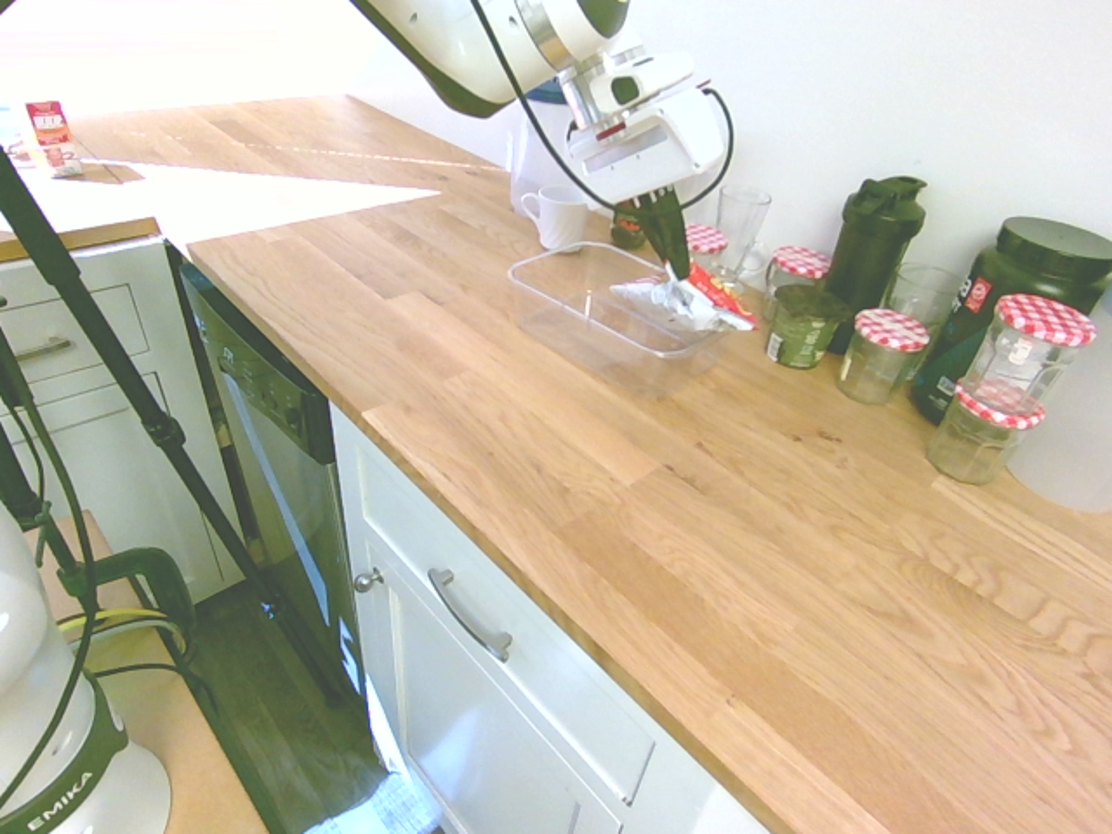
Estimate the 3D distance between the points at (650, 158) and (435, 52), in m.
0.218
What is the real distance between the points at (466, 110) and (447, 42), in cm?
6.1
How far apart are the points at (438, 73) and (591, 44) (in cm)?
12.9
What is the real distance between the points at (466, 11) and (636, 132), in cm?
18.7
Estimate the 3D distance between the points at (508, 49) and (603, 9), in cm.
8.2
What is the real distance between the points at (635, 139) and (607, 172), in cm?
6.0
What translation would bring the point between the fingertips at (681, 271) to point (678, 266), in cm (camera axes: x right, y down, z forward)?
-0.6, -0.2, -1.4
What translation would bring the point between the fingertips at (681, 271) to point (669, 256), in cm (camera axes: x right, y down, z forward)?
-1.5, -1.3, -1.4
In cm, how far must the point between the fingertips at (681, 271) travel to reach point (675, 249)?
3.1
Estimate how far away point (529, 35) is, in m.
0.539
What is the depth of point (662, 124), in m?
0.606
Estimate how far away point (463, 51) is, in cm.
55.3
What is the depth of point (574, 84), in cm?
63.3
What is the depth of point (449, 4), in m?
0.552
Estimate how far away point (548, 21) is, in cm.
53.0
